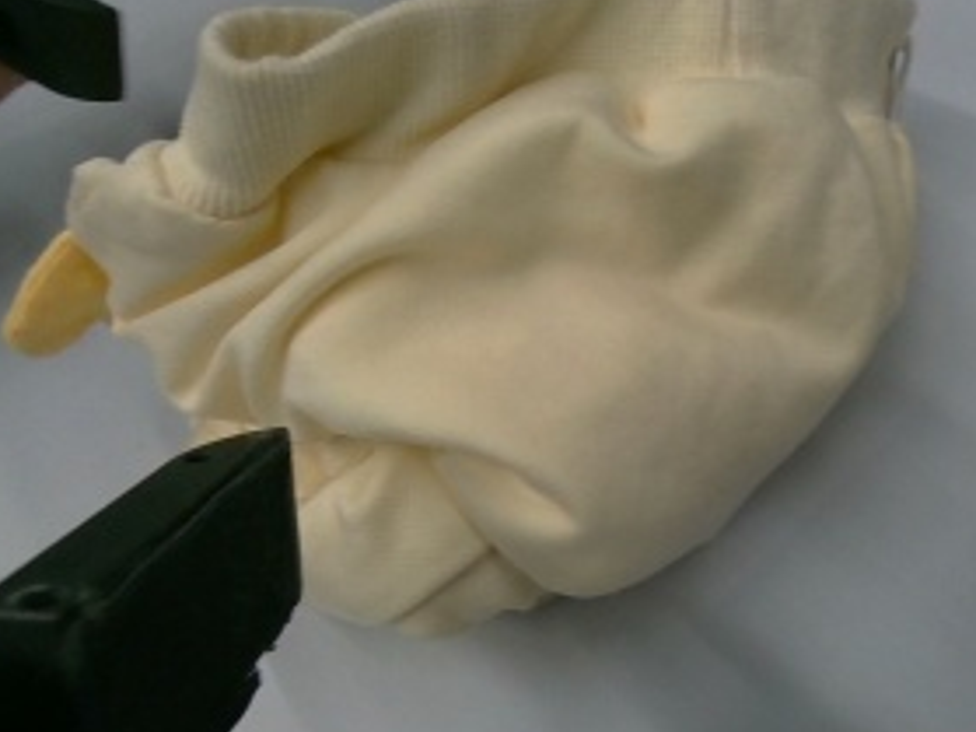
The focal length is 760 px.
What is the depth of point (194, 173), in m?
0.124
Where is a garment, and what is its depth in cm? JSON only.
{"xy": [543, 309], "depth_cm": 12.6}
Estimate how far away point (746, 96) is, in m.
0.130
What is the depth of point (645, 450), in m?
0.119
